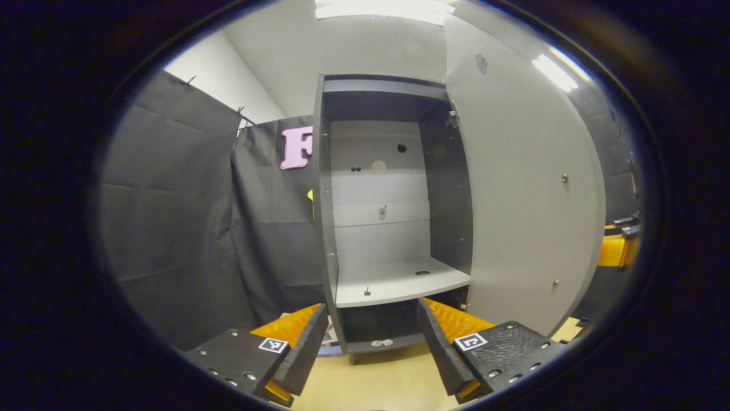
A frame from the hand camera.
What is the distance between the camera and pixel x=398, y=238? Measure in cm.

71.0

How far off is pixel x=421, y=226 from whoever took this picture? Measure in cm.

72.1

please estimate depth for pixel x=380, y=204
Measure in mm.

706

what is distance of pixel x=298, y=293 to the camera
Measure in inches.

36.3

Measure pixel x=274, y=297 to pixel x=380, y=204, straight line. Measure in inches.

35.6

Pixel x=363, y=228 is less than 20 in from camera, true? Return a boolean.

False

